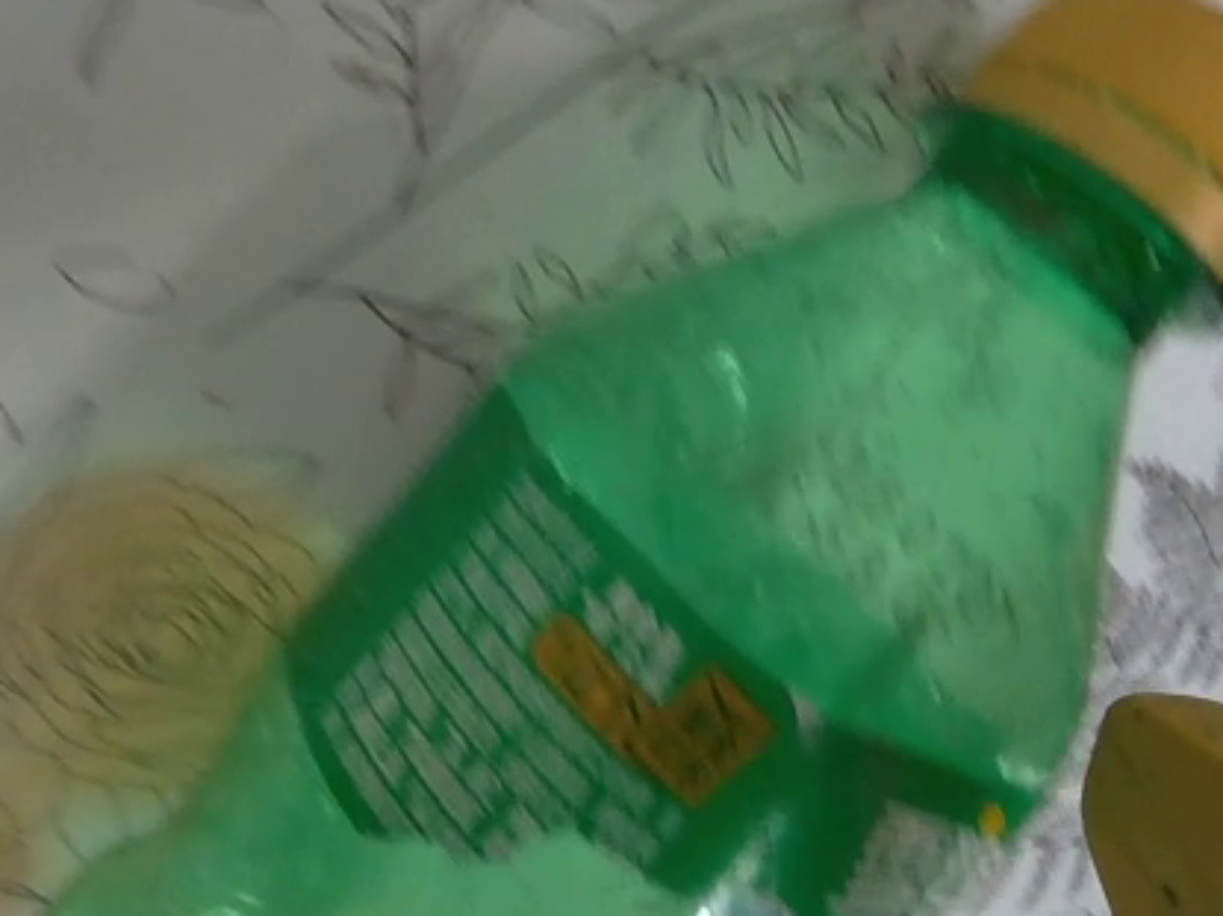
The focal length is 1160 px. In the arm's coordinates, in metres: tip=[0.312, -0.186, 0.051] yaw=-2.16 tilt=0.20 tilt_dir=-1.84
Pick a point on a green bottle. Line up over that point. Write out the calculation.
Green bottle: pixel (649, 728)
Spot straight below the gripper: (438, 501)
Gap right in the picture ≈ 0.009 m
Gap up in the picture ≈ 0.007 m, ignoring height (the point only appears below the landing spot because of the viewpoint)
Picture right, in the arm's axes = (cos(yaw), sin(yaw)) = (cos(-2.16), sin(-2.16)) = (-0.556, -0.831)
Picture up, in the arm's axes = (-sin(yaw), cos(yaw)) = (0.831, -0.556)
Move = gap right × picture right + gap up × picture up = 0.009 × (-0.556, -0.831) + 0.007 × (0.831, -0.556) = (0.001, -0.011) m
Goal = tip + move = (0.312, -0.186) + (0.001, -0.011) = (0.313, -0.197) m
Length of the move = √(0.001² + (-0.011)²) = 0.011 m
Lined up already (within 0.02 m)? 0.011 < 0.02, so yes
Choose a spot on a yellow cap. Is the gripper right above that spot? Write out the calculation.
Yellow cap: pixel (1153, 80)
Spot straight below the gripper: (438, 501)
Gap right in the picture ≈ 0.056 m
Gap up in the picture ≈ 0.051 m
Picture right, in the arm's axes = (cos(yaw), sin(yaw)) = (cos(-2.16), sin(-2.16)) = (-0.556, -0.831)
Picture up, in the arm's axes = (-sin(yaw), cos(yaw)) = (0.831, -0.556)
Move = gap right × picture right + gap up × picture up = 0.056 × (-0.556, -0.831) + 0.051 × (0.831, -0.556) = (0.011, -0.075) m
Goal = tip + move = (0.312, -0.186) + (0.011, -0.075) = (0.323, -0.261) m
Length of the move = √(0.011² + (-0.075)²) = 0.076 m
Lined up (within 0.02 m)? 0.076 ≥ 0.02, so no
